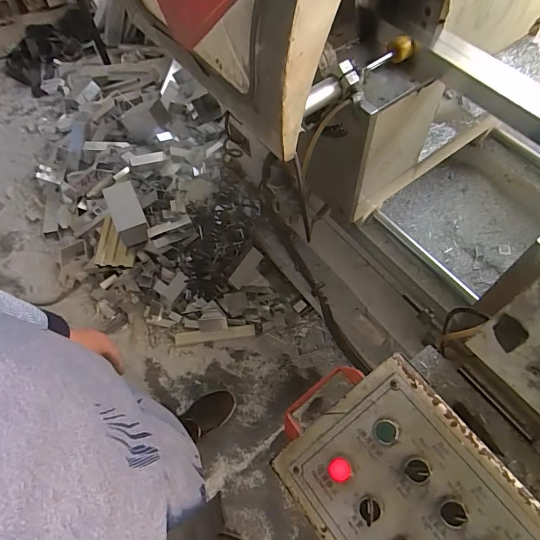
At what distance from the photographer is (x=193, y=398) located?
1.26 meters

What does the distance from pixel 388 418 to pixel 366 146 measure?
0.47 meters

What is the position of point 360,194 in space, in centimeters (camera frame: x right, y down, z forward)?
(19.4, -16.3, 87.9)

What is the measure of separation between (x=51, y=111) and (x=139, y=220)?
955mm

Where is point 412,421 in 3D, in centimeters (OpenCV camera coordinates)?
(17.8, 19.0, 51.1)

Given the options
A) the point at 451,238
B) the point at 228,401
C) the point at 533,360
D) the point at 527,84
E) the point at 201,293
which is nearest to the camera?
the point at 533,360

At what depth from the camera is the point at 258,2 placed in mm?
467

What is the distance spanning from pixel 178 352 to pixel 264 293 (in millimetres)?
344

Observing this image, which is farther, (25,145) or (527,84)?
(25,145)

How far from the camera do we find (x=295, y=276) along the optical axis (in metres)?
1.29

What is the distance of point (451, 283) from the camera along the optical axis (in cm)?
90.7

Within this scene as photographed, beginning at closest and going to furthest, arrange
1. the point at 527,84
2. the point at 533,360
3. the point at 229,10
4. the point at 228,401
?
the point at 533,360, the point at 229,10, the point at 527,84, the point at 228,401

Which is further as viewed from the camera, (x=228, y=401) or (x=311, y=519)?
(x=228, y=401)

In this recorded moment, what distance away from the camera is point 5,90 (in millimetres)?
1911

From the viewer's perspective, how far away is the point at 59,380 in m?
0.26

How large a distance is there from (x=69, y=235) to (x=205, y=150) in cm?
59.7

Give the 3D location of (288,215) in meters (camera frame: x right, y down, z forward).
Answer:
(0.053, -0.154, 1.158)

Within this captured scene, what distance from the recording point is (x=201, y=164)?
142.2 centimetres

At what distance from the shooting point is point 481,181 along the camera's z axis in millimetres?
1111

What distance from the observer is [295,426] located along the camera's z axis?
1.853 ft

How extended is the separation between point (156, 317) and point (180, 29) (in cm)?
94.5

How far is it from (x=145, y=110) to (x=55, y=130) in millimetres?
473

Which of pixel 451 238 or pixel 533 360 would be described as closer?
pixel 533 360
